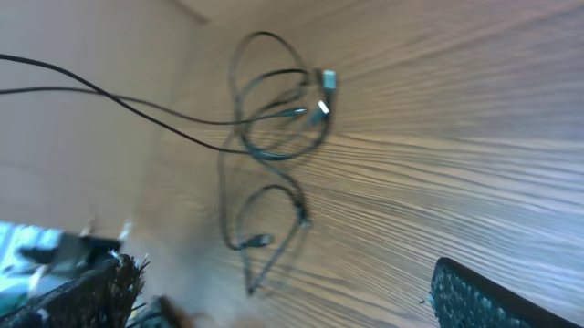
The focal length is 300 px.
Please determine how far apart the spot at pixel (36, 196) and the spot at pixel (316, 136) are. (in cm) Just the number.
83.0
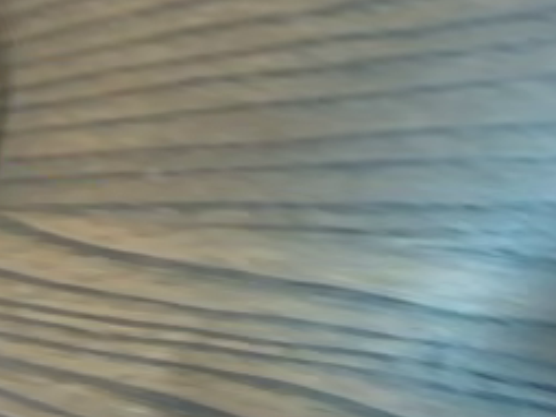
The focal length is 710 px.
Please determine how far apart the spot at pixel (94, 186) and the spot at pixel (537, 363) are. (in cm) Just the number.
11.2
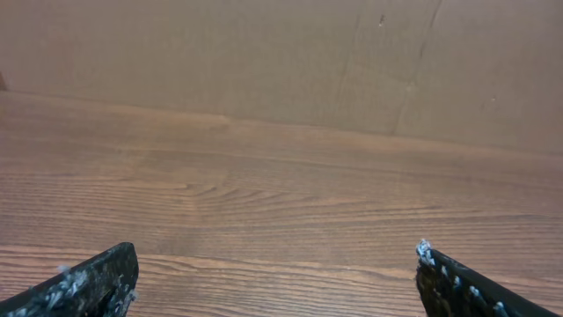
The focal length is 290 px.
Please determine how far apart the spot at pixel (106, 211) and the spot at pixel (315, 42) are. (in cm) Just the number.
45.2
